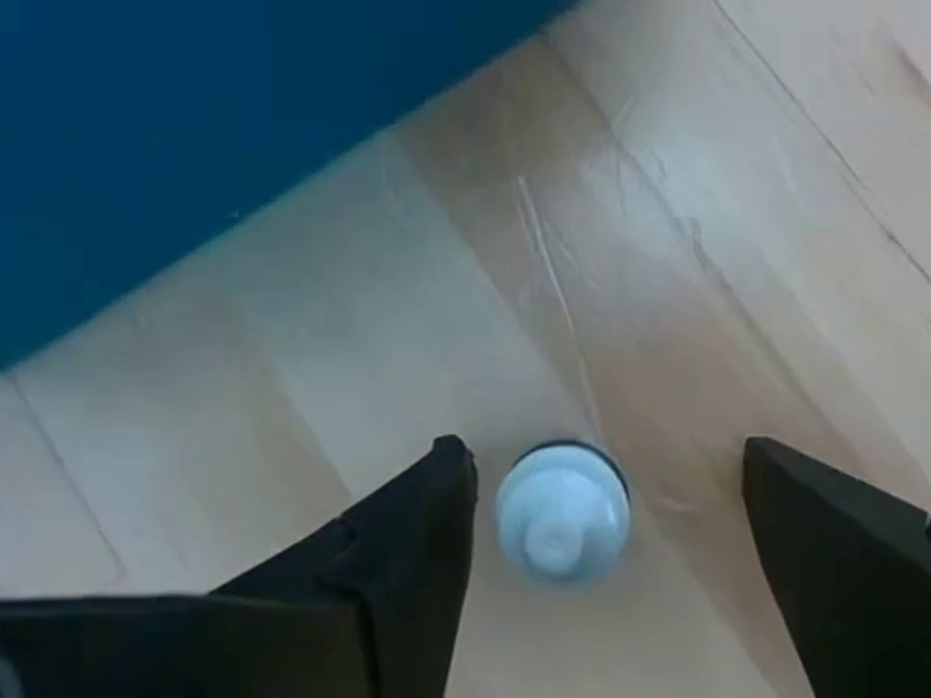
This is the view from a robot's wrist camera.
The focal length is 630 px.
grip width for the white cap located at [563, 505] (centimeters): 2
